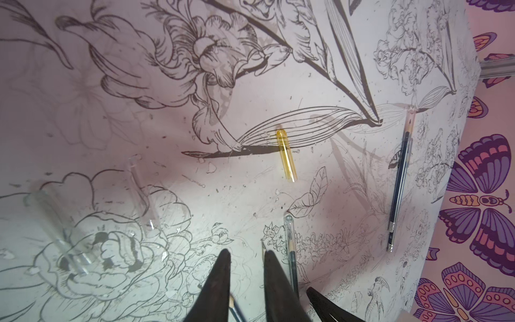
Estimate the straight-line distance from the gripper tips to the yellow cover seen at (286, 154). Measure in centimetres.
10.0
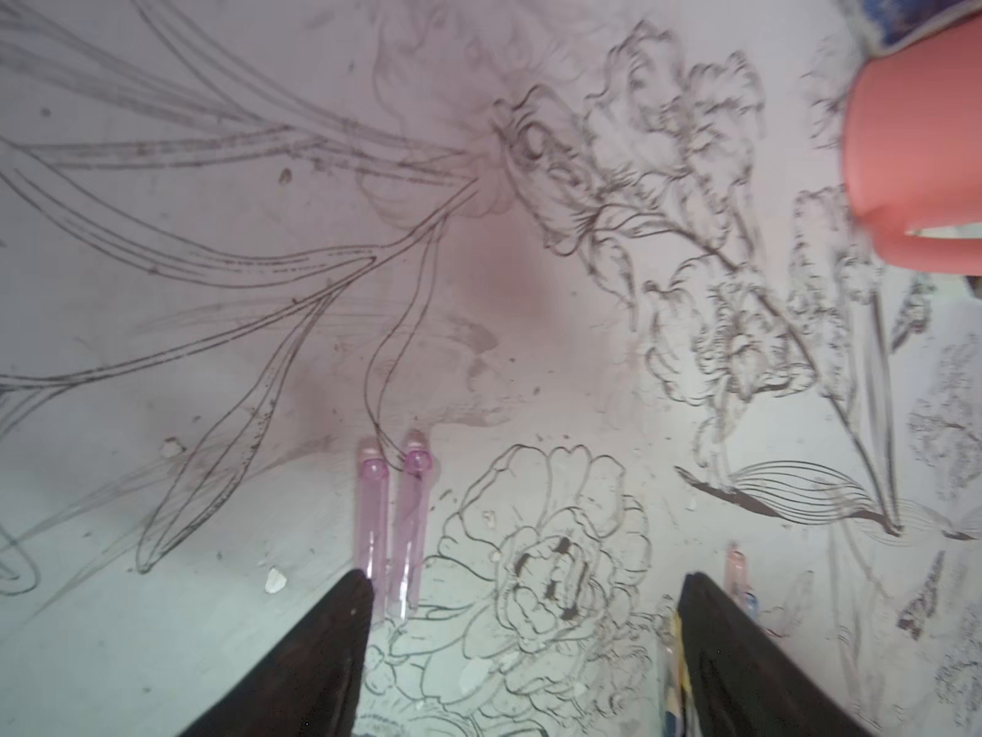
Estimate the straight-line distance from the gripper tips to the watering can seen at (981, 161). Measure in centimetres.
26.7
